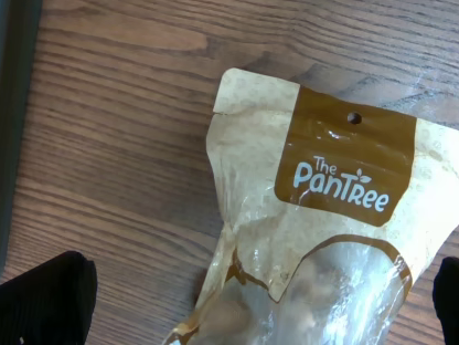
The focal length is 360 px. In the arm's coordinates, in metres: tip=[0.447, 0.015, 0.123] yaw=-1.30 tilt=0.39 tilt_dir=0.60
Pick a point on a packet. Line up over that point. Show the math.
Packet: pixel (345, 177)
Going straight down, the gripper lands at: (281, 198)
Offset right in the picture ≈ 0.032 m
Offset up in the picture ≈ 0.011 m
Picture right, in the arm's axes = (cos(yaw), sin(yaw)) = (cos(-1.30), sin(-1.30)) = (0.267, -0.964)
Picture up, in the arm's axes = (-sin(yaw), cos(yaw)) = (0.964, 0.267)
Move = offset right × picture right + offset up × picture up = 0.032 × (0.267, -0.964) + 0.011 × (0.964, 0.267) = (0.019, -0.028) m
New position = tip + move = (0.447, 0.015) + (0.019, -0.028) = (0.466, -0.013) m
Distance to move = √(0.019² + (-0.028)²) = 0.034 m
Lined up already (within 0.02 m)? 0.034 ≥ 0.02, so no
